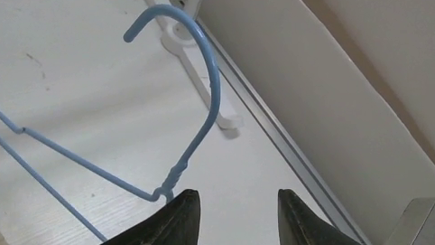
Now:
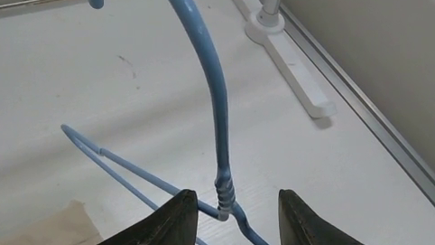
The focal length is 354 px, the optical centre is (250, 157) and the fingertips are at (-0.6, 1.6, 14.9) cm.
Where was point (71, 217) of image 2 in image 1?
out of view
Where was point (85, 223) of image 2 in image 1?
out of view
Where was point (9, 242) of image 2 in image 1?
out of view
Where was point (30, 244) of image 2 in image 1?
out of view
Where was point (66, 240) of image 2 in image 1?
out of view
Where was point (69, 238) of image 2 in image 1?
out of view
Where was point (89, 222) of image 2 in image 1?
out of view
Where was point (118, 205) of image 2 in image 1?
[25, 209]
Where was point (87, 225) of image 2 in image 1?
out of view
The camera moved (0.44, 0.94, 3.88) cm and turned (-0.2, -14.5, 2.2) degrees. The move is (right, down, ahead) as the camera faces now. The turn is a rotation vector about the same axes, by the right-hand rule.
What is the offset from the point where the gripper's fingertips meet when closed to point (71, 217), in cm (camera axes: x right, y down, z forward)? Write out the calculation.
In image 1: out of view, so can't triangulate
Estimated depth ≈ 29.7 cm
Right of the camera ≈ -15.2 cm
Down from the camera ≈ 5.0 cm
From the fingertips = (right, down, depth) - fingertips = (-15.2, 5.0, 29.7) - (-0.6, 1.6, 14.9) = (-14.6, 3.4, 14.8) cm
Is that point where the fingertips would close? no
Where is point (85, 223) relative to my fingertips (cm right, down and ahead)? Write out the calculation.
In image 1: out of view, so can't triangulate
Estimated depth ≈ 30.2 cm
Right of the camera = (x - centre x) · depth / focal length = (85 - 250) · 30.2 / 354 = -14.1 cm
Down from the camera = (y - centre y) · depth / focal length = (223 - 157) · 30.2 / 354 = 5.6 cm
From the fingertips = (right, down, depth) - fingertips = (-14.1, 5.6, 30.2) - (-0.6, 1.6, 14.9) = (-13.5, 4.0, 15.3) cm
Is that point where the fingertips would close? no
